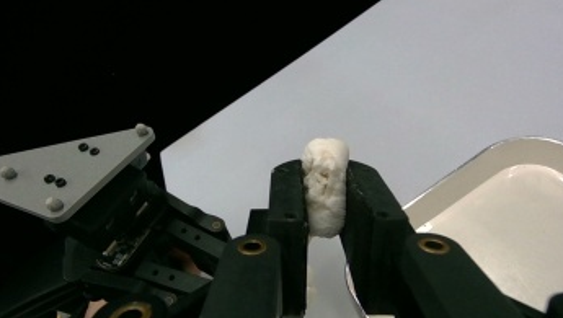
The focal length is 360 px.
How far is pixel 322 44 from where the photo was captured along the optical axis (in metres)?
0.499

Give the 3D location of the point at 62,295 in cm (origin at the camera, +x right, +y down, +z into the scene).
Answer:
(-24.7, 15.5, 40.0)

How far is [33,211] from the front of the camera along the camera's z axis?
154 millimetres

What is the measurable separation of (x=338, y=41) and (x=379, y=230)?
44.5 centimetres

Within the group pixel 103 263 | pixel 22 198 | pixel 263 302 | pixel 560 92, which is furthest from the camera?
pixel 560 92

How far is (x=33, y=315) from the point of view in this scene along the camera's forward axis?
1.342 ft

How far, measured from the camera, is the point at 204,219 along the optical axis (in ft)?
0.691

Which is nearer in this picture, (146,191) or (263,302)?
(263,302)

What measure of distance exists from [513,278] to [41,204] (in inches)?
9.04

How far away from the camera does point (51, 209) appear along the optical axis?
15.3cm

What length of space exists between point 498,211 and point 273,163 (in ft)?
0.682

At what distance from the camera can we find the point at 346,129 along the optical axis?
340mm

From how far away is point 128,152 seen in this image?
17.5cm

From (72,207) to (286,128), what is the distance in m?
0.262

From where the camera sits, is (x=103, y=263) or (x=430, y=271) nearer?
(x=430, y=271)

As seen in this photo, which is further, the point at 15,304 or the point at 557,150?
the point at 15,304

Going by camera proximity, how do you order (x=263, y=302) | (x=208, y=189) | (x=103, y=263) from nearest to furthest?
(x=263, y=302)
(x=103, y=263)
(x=208, y=189)

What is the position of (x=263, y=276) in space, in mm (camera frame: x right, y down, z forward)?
(-3, 21, 62)

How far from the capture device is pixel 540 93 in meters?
0.253

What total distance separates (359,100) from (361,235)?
11.75 inches

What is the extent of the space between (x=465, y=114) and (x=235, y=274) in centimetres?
26.9

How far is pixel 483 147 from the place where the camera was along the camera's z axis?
247 mm

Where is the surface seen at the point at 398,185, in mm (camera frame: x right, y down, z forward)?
(87, 19, 261)
